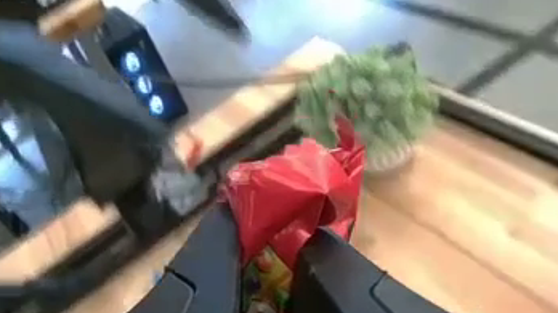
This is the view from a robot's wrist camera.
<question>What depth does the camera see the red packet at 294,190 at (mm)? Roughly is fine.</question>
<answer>94 mm</answer>
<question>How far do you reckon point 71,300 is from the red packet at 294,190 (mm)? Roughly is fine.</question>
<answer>620 mm</answer>
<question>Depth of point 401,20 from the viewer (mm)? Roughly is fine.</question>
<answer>2436 mm</answer>
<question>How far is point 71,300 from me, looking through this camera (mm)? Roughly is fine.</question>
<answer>628 mm</answer>
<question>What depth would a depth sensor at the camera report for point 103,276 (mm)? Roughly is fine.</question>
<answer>642 mm</answer>
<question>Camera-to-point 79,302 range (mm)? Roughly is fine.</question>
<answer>632 mm</answer>
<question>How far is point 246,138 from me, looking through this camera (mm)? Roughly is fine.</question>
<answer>743 mm</answer>
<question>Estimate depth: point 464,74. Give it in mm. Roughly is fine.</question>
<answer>2020 mm</answer>
